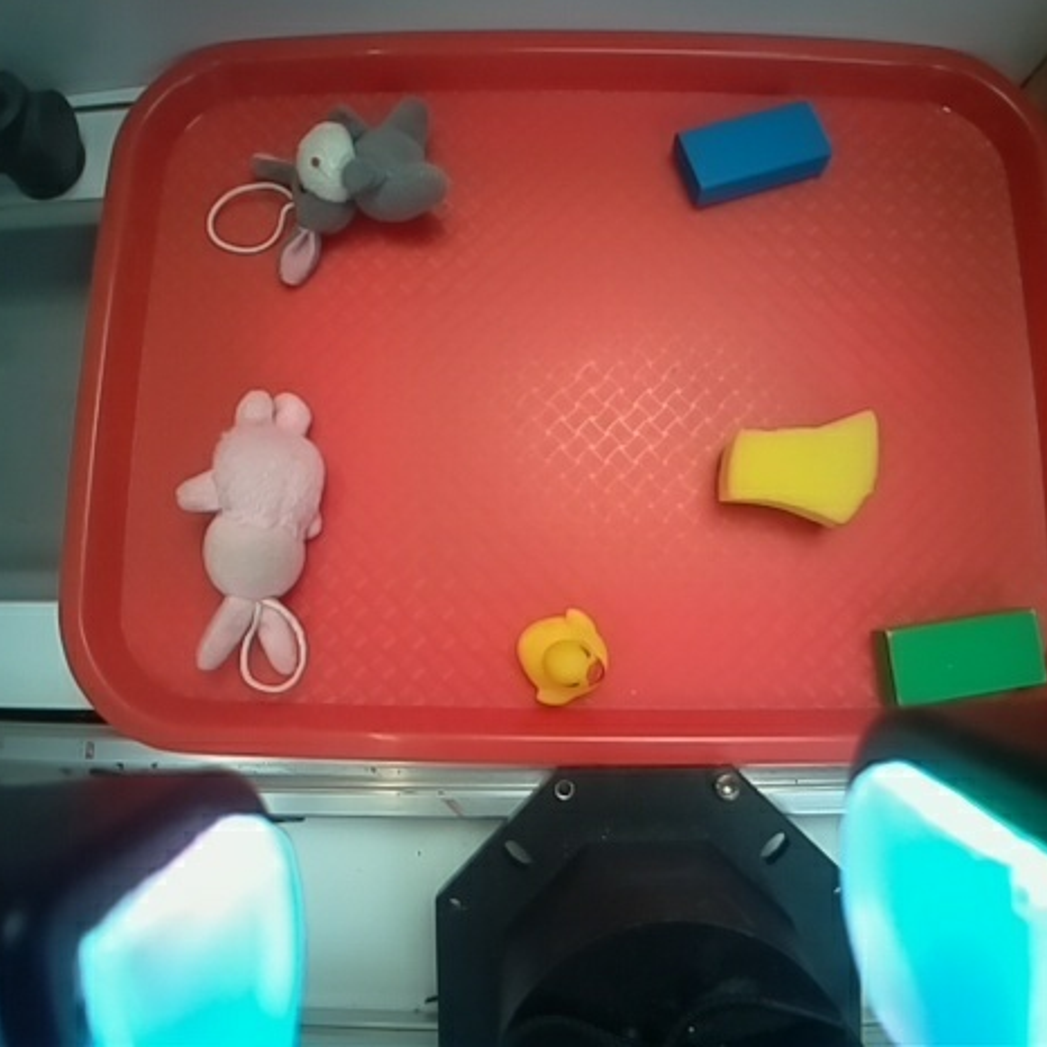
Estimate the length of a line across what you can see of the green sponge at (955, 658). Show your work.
Actual size ~ 6.7 cm
Edge pixels: (876, 670), (1043, 646)
Size in the image = sqrt((1043 - 876)**2 + (670 - 646)**2) = 169 px
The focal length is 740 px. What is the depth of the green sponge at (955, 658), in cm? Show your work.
Distance from the camera = focal length * actual size / size in the image = 740 * 6.7 / 169 = 29.3 cm
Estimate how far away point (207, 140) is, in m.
0.301
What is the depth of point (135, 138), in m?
0.288
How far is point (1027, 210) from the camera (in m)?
0.303
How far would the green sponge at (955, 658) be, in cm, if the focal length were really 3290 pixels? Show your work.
Distance from the camera = focal length * actual size / size in the image = 3290 * 6.7 / 169 = 130.4 cm
